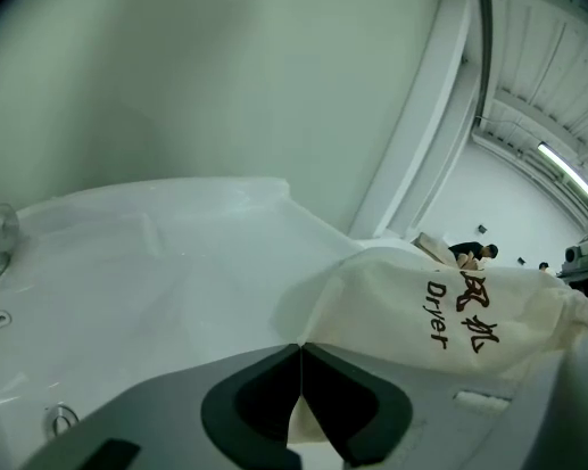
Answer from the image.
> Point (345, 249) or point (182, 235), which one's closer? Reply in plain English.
Between point (182, 235) and point (345, 249), the one closer to the camera is point (182, 235).
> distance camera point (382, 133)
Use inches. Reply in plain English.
Seen from the camera, point (382, 133) lies at a depth of 31.3 inches.
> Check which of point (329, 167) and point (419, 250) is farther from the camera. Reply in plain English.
Of point (329, 167) and point (419, 250), the one sitting further away is point (419, 250).
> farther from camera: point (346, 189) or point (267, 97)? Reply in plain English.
Between point (346, 189) and point (267, 97), the more distant from the lens is point (346, 189).
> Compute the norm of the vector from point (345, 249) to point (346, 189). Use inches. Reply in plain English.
The actual distance between point (345, 249) and point (346, 189) is close to 26.0 inches.
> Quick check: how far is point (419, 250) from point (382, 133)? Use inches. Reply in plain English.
The 3D distance between point (419, 250) and point (382, 133) comes to 41.4 inches.
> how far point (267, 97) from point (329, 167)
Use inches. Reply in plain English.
Measured in 3D, the distance from point (267, 97) to point (329, 167) is 14.6 inches.
